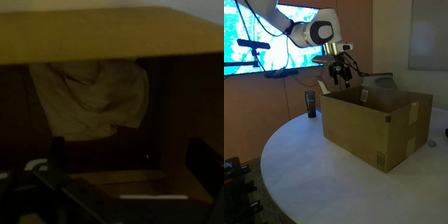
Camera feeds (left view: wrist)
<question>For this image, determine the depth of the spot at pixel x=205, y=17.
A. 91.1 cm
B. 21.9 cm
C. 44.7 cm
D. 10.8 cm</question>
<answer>C</answer>
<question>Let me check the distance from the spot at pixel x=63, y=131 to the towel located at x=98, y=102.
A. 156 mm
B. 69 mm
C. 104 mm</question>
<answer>C</answer>
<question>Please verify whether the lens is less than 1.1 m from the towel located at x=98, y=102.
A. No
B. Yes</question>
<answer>B</answer>
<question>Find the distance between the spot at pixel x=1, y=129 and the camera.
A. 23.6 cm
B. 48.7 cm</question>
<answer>B</answer>
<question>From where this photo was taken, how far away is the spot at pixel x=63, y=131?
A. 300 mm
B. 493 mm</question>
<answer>B</answer>
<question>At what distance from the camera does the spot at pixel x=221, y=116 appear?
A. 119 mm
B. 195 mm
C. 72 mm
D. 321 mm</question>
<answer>D</answer>
